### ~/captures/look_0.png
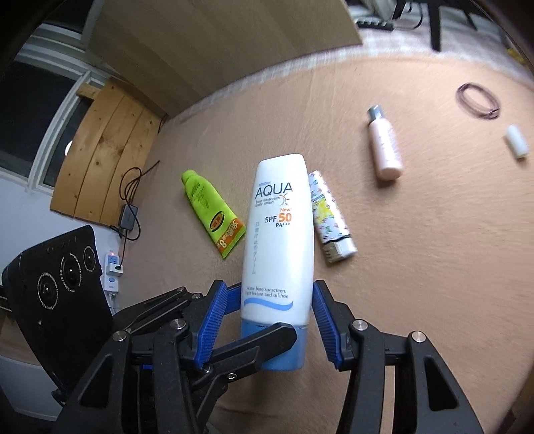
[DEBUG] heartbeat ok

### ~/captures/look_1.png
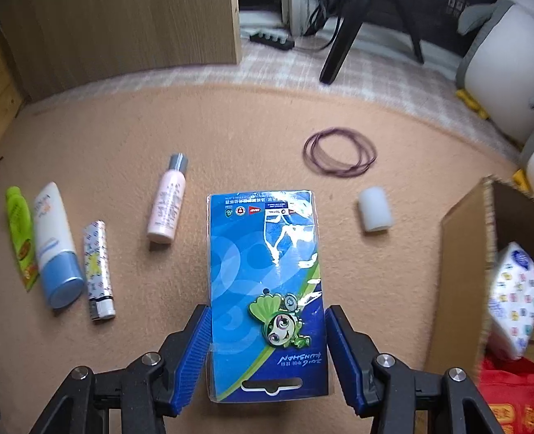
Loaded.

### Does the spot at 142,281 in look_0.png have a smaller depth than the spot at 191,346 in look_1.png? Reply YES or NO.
NO

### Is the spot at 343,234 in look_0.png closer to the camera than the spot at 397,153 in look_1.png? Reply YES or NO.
YES

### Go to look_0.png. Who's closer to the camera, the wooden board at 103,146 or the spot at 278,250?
The spot at 278,250

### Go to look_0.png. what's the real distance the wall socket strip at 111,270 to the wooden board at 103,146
36.2 cm

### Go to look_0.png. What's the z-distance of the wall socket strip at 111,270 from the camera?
43.9 cm

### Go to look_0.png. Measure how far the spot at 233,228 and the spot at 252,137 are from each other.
12.7 cm

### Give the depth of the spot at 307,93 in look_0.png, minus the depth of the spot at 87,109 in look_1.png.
-8.9 cm

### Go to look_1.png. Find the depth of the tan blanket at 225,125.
24.8 cm

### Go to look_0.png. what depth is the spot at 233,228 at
22.6 cm

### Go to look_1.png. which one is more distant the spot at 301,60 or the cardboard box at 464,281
The spot at 301,60

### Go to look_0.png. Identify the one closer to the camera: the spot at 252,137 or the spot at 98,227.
The spot at 252,137

